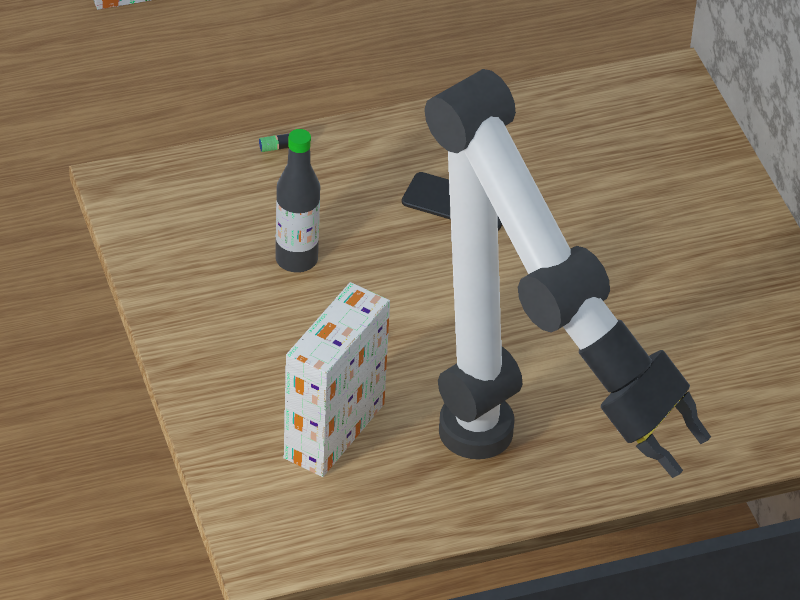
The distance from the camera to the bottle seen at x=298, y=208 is 4.32 m.
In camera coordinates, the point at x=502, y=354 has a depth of 4.13 m.
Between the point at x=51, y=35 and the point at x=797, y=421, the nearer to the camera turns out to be the point at x=797, y=421.
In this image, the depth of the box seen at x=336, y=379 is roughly 4.04 m.
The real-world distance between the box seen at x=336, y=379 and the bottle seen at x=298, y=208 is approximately 0.36 m.
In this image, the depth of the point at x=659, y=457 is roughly 3.79 m.
